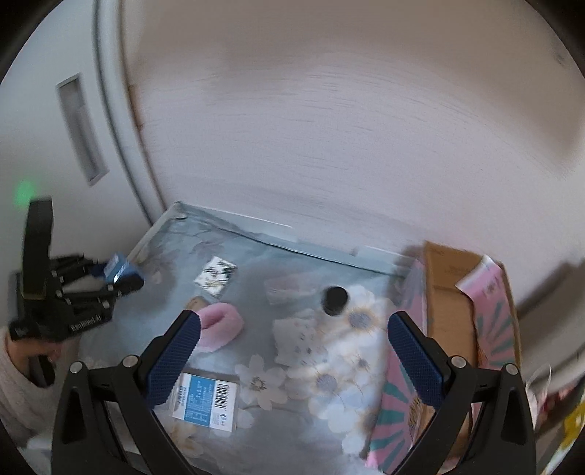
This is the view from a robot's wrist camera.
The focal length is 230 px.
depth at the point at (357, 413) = 22.0 centimeters
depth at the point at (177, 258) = 36.6 centimeters
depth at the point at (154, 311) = 29.8 centimeters
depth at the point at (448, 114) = 17.0 centimeters
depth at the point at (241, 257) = 37.3 centimeters
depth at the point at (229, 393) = 23.4 centimeters
